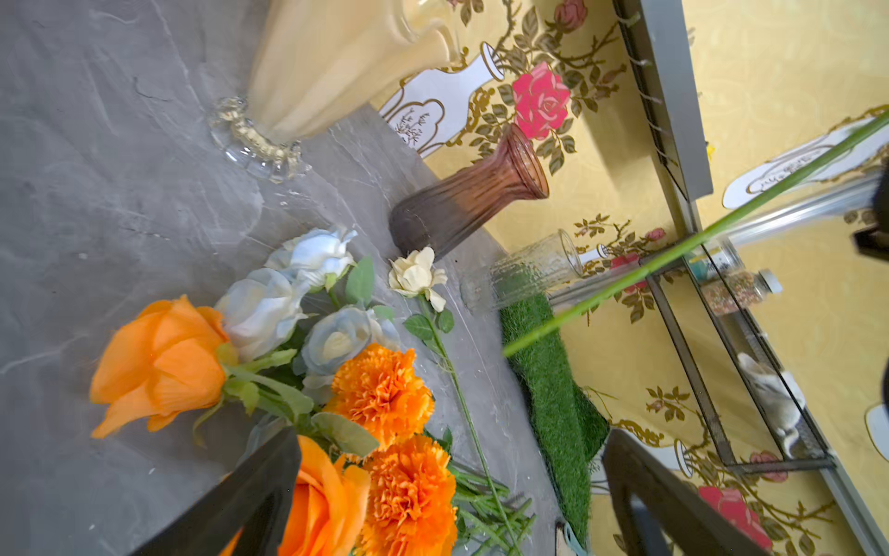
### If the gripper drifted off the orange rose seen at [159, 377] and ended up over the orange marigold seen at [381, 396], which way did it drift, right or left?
right

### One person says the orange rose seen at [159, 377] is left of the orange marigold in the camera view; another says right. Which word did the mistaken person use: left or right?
right

